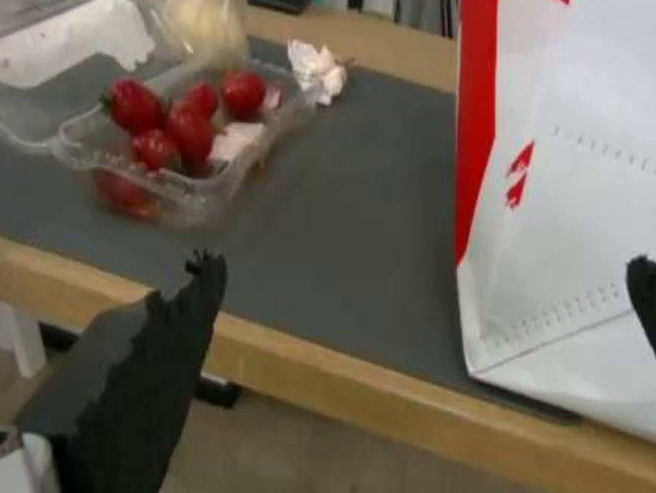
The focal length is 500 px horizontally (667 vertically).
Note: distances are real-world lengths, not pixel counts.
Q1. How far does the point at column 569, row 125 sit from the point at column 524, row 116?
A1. About 19mm

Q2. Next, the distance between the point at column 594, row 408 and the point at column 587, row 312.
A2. About 37mm

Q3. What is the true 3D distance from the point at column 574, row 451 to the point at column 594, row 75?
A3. About 128mm

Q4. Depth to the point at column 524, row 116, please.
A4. About 201mm

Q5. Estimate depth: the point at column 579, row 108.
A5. About 186mm

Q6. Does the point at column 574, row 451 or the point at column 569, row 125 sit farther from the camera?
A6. The point at column 574, row 451

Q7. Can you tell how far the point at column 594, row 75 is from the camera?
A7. About 181mm

